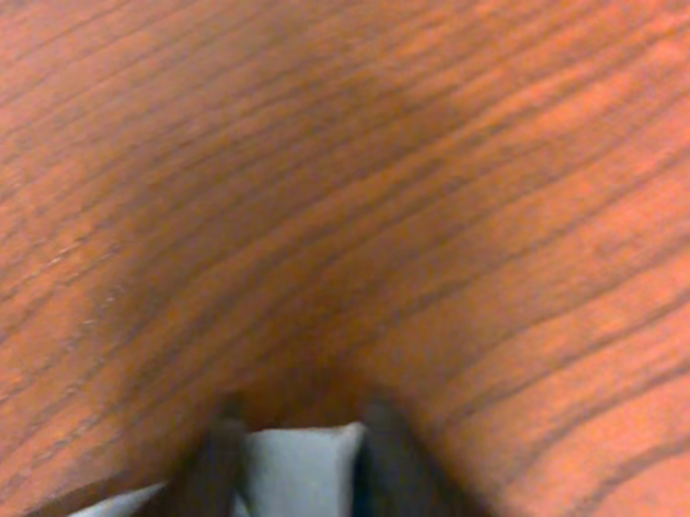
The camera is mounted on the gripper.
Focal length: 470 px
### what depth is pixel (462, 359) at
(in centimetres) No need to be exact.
10 cm

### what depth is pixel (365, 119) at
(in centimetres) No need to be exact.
11 cm

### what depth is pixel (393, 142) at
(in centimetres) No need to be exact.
11 cm

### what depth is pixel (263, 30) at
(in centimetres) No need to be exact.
11 cm

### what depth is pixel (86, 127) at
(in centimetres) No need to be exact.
10 cm

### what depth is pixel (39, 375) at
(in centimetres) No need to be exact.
10 cm

